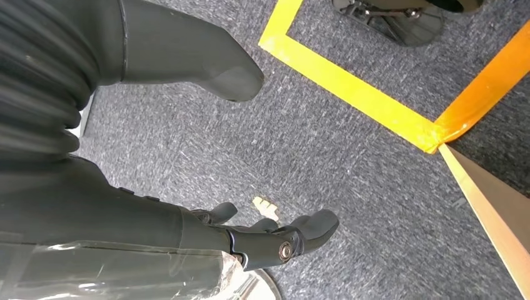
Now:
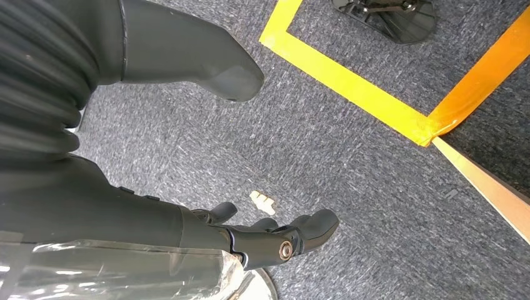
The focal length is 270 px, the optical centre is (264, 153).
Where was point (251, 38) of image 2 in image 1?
[250, 42]
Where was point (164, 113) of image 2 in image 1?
[166, 118]
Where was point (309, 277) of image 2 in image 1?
[314, 283]
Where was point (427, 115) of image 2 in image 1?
[433, 120]
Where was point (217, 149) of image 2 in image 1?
[219, 154]
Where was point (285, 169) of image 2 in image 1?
[287, 175]
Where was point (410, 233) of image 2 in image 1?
[416, 241]
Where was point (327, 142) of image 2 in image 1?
[330, 149]
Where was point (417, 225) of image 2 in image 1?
[423, 233]
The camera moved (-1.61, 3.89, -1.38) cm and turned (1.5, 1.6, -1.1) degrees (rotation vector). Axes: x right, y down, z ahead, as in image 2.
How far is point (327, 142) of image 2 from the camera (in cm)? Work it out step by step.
Match in image 1: (330, 149)
Lens distortion: small
Corrected for the turn = (330, 149) rotated by (-1.5, -1.6, 1.1) degrees = (322, 157)
Shift in y = 157 - 142 = 15 px
Pixels from centre = 157 - 153 = 4 px
Depth = (focal length × move down - pixels from centre × move ahead) / shift = (270 × 3.89 - 4 × (-1.38)) / 15 = (1050.3 - (-5.52)) / 15 = 1055.82 / 15 = 70.4 cm
